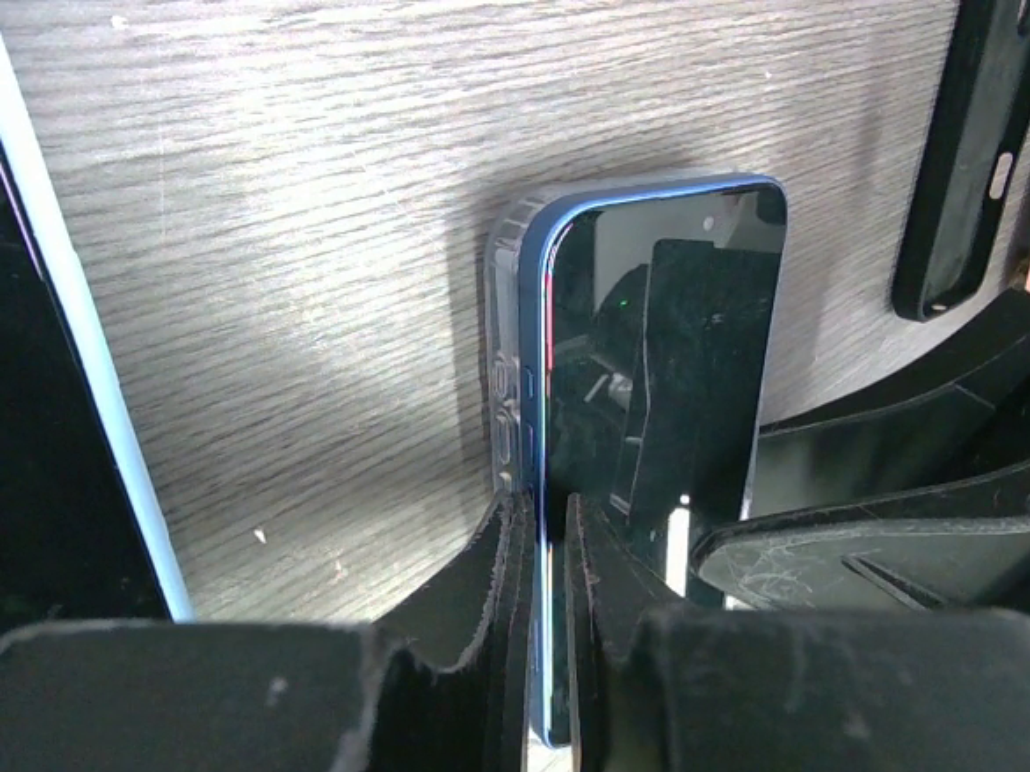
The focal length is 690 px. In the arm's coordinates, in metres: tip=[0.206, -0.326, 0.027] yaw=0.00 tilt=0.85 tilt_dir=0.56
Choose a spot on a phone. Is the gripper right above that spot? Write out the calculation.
Phone: at (630, 289)
Spot straight below the gripper: (501, 483)
Offset right in the image ≈ 0.016 m
Offset up in the image ≈ 0.047 m
Image right, in the arm's axes = (cos(yaw), sin(yaw)) = (cos(0.00), sin(0.00)) = (1.000, 0.000)
Image up, in the arm's axes = (-sin(yaw), cos(yaw)) = (0.000, 1.000)
Move = offset right · image right + offset up · image up = 0.016 · (1.000, 0.000) + 0.047 · (0.000, 1.000) = (0.016, 0.047) m
Target = tip + move = (0.206, -0.326) + (0.016, 0.047) = (0.222, -0.279) m
Distance to move = √(0.016² + 0.047²) = 0.050 m
Lined up (within 0.02 m)? 0.050 ≥ 0.02, so no
